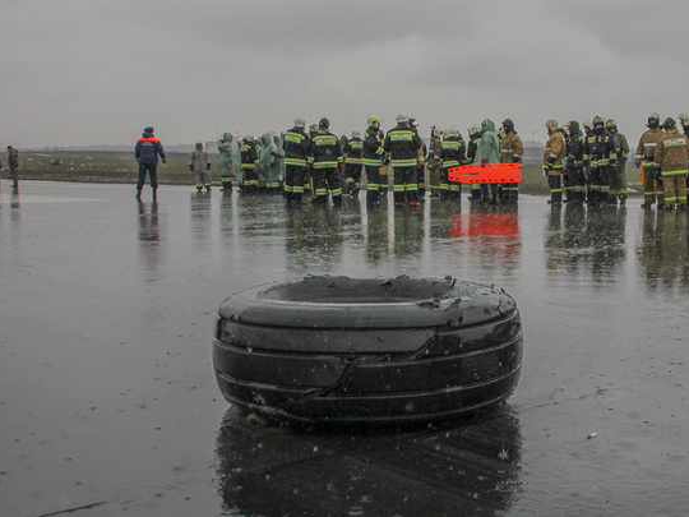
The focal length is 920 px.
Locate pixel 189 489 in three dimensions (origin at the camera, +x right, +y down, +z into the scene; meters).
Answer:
(-0.61, 0.91, 3.66)

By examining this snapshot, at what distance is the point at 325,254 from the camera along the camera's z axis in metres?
11.7

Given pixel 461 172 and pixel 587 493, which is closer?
pixel 587 493

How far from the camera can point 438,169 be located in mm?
28404

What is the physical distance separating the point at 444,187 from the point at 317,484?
2272 centimetres

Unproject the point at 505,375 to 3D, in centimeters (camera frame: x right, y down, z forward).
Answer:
(79, 58, 450)

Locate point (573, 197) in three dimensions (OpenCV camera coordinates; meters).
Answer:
(6.09, -1.63, 24.34)

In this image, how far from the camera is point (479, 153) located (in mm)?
24177

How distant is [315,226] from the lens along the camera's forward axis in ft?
54.1

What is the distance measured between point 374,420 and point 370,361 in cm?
28

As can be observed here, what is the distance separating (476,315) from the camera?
4.41 meters

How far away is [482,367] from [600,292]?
435 cm

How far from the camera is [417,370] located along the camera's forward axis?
4202mm

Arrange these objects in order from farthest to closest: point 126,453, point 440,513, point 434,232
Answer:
point 434,232 > point 126,453 > point 440,513

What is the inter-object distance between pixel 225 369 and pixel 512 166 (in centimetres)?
2034

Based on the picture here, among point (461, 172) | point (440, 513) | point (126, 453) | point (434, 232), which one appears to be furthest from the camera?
point (461, 172)

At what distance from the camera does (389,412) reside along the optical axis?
422cm

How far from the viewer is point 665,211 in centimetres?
2047

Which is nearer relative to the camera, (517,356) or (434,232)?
(517,356)

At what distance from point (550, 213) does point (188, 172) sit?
164 feet

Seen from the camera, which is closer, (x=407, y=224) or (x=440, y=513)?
(x=440, y=513)

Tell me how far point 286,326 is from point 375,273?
17.6 ft

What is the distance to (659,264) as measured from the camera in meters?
10.4
